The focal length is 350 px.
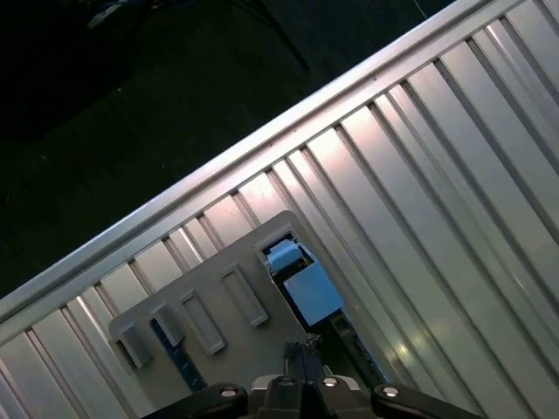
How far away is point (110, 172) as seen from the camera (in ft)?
3.788

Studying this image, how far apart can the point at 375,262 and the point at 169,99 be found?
1.042 meters

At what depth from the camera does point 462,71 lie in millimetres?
339

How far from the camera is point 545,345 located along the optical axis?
0.329 m

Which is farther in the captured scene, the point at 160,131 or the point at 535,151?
the point at 160,131

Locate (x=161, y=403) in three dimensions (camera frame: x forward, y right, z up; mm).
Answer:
(318, -110, -177)

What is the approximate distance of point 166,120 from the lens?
3.803 ft

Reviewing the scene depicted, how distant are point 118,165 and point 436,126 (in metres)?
1.076

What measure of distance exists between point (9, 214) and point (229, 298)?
3.952 feet

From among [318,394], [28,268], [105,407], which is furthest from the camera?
[28,268]

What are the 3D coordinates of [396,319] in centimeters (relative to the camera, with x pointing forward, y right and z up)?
(33.1, 11.2, -10.2)

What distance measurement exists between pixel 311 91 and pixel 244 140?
912 mm

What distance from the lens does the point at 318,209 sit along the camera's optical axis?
335 millimetres

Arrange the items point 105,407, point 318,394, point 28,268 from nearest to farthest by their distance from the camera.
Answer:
1. point 318,394
2. point 105,407
3. point 28,268

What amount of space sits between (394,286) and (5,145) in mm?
1360

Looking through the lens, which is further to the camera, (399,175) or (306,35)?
(306,35)

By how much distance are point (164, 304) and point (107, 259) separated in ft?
0.235

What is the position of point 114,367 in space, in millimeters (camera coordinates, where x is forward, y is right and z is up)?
(325, -157, -147)

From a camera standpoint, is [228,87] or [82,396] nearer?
[82,396]

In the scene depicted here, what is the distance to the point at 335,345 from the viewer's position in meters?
0.177

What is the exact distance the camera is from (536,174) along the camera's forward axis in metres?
0.334

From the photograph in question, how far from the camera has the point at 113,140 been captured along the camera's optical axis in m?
1.158

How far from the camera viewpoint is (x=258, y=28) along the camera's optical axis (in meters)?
1.174
